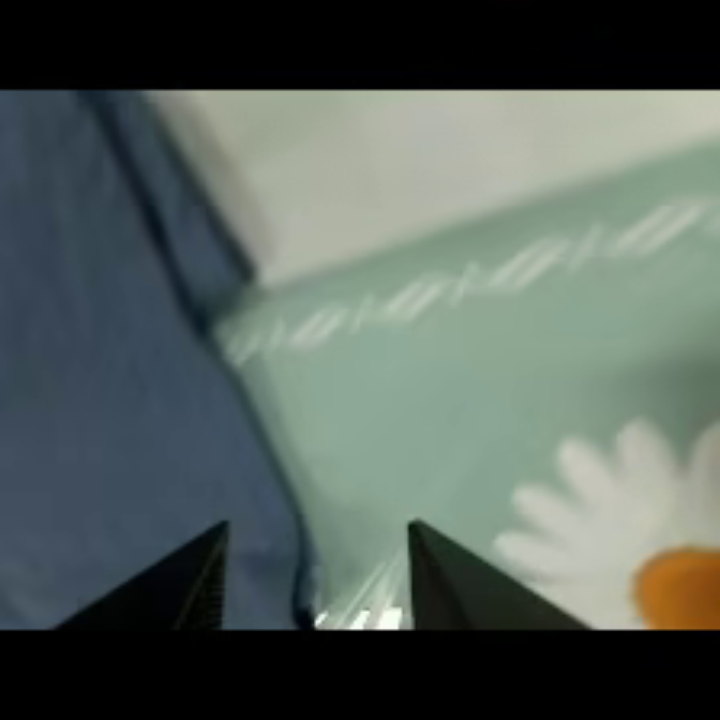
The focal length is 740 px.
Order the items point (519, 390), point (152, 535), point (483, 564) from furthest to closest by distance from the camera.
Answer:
point (152, 535), point (519, 390), point (483, 564)

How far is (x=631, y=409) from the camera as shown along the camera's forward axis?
0.705 ft

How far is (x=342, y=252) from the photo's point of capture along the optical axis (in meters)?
0.238

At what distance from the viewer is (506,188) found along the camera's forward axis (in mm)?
208

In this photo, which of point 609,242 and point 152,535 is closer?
point 609,242

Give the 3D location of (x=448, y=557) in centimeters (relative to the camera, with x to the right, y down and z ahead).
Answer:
(3.1, 3.6, 16.8)

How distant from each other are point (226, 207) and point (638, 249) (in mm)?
130

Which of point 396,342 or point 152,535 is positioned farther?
point 152,535

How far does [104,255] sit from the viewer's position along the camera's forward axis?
0.283 m

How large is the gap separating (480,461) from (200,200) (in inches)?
5.11

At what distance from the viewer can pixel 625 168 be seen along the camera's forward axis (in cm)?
19.3

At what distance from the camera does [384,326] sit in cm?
24.1

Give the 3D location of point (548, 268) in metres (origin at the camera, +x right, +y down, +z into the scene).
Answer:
(0.067, -0.038, 0.210)

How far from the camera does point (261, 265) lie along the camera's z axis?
0.830 ft

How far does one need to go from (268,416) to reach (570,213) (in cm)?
12.8

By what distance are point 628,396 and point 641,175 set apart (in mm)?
62

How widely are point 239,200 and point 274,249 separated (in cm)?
2.0

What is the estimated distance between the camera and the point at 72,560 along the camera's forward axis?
366mm

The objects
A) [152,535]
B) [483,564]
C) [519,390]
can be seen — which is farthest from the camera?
[152,535]

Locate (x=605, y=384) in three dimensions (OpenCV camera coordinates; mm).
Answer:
(86, -5, 215)

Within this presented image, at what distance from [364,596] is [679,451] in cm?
13.0

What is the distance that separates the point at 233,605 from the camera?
32.4cm
